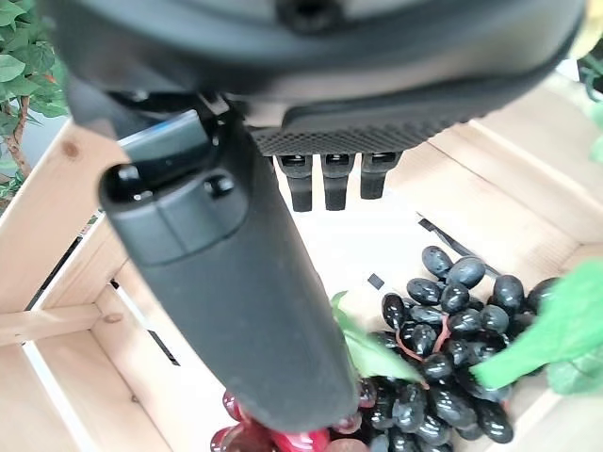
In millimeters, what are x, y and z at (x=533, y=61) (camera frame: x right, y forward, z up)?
(39, 46, 29)

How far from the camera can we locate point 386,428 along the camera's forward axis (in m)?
0.18

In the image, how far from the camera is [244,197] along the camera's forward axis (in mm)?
54

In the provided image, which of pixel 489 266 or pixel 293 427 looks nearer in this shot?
pixel 293 427

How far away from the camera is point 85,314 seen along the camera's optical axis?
0.31m

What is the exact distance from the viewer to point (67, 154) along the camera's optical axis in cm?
20.5

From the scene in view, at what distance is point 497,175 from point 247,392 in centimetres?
21.8

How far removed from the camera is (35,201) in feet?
0.71

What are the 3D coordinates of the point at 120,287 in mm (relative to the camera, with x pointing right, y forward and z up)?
(-202, 316, -59)

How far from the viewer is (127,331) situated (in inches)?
12.09

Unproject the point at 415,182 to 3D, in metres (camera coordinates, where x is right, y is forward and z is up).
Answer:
(0.096, 0.236, 0.045)

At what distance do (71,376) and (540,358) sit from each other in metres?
0.37

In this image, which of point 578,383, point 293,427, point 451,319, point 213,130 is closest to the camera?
point 213,130

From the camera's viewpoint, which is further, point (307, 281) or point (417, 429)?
point (417, 429)

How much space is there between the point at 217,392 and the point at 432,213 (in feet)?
0.81

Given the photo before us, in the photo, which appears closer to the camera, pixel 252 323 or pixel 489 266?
pixel 252 323

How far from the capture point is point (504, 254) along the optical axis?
0.667 feet

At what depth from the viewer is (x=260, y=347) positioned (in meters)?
0.06

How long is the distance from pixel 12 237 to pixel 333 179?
26.0cm

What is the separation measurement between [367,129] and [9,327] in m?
0.35

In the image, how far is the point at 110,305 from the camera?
0.32 metres

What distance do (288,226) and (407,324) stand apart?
0.592 feet

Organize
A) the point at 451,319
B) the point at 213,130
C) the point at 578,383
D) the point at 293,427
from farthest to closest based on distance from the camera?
the point at 451,319, the point at 578,383, the point at 293,427, the point at 213,130
